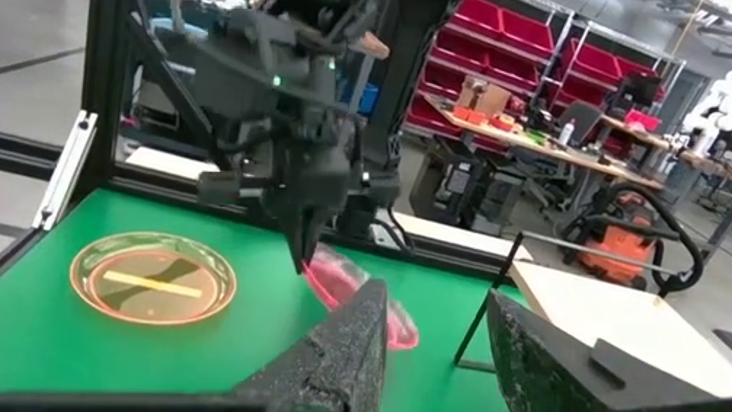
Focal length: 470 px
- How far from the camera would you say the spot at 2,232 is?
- Looks like 1749 mm.
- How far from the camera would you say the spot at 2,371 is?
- Looks like 357 mm.
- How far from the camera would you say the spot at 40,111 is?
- Looks like 2702 mm.
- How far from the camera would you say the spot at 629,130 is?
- Looks like 3476 mm.
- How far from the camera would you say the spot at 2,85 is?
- Looks like 2852 mm.
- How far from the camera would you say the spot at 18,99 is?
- Looks like 2746 mm.
